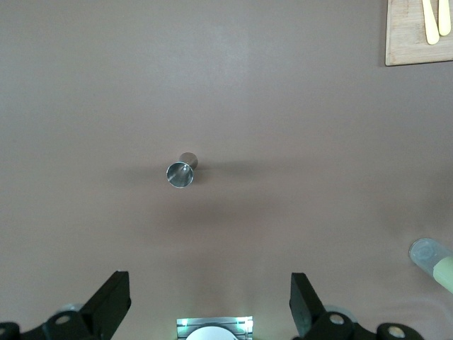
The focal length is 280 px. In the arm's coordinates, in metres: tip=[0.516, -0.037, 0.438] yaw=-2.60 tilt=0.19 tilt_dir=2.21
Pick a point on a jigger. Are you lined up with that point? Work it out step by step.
Jigger: pixel (180, 173)
Spot straight below the gripper: (219, 144)
Offset right in the picture ≈ -0.072 m
Offset up in the picture ≈ -0.030 m
Picture right, in the arm's axes = (cos(yaw), sin(yaw)) = (cos(-2.60), sin(-2.60)) = (-0.857, -0.516)
Picture up, in the arm's axes = (-sin(yaw), cos(yaw)) = (0.516, -0.857)
Move = offset right × picture right + offset up × picture up = -0.072 × (-0.857, -0.516) + (-0.030) × (0.516, -0.857) = (0.046, 0.063) m
Goal = tip + move = (0.516, -0.037) + (0.046, 0.063) = (0.562, 0.026) m
Distance to move = √(0.046² + 0.063²) = 0.078 m
Lined up (within 0.02 m)? 0.078 ≥ 0.02, so no
